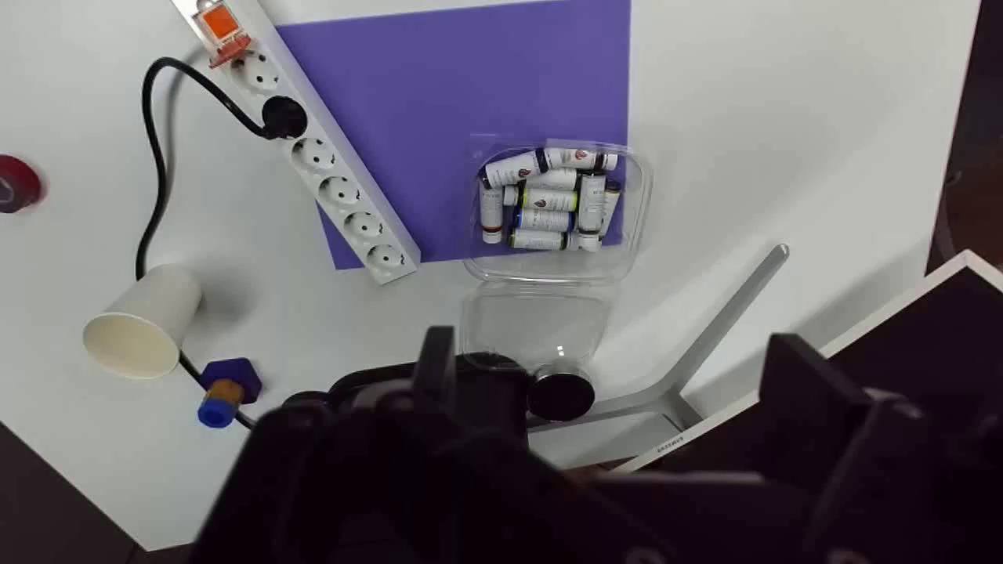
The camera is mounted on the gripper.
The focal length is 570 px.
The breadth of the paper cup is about 8.3 centimetres.
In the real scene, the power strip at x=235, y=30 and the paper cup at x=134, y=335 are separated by 32.8 centimetres, point to point.
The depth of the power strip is 47.9 centimetres.
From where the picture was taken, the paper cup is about 59.2 centimetres away.
